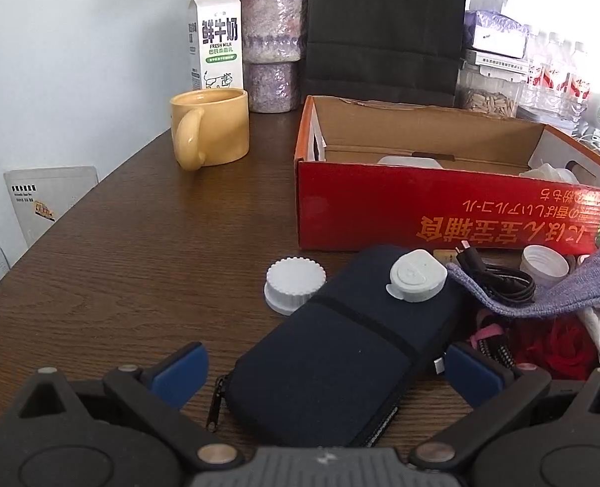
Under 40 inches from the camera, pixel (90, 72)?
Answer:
yep
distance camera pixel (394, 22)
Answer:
20.3 inches
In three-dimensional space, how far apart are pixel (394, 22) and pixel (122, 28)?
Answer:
22.9 inches
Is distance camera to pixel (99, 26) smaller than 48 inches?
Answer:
yep
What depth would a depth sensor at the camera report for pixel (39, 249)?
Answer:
11.3 inches
